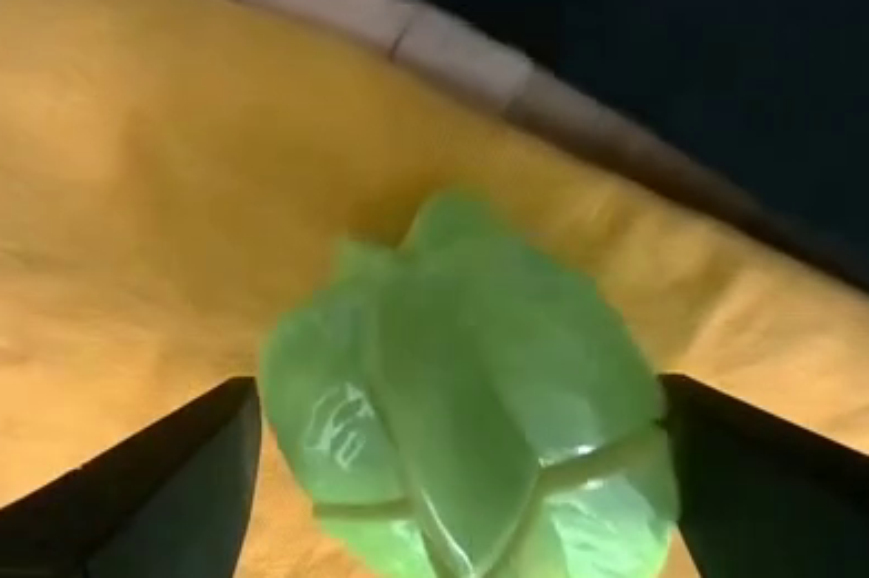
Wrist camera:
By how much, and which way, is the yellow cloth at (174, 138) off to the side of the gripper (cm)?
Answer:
left by 4.4 cm
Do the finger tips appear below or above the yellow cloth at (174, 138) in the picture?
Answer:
below
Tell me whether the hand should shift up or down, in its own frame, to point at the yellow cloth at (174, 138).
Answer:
up
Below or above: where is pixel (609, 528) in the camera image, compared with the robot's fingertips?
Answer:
below
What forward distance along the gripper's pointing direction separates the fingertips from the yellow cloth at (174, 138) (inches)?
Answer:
~0.4 in
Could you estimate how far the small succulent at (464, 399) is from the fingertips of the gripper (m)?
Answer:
~0.022 m
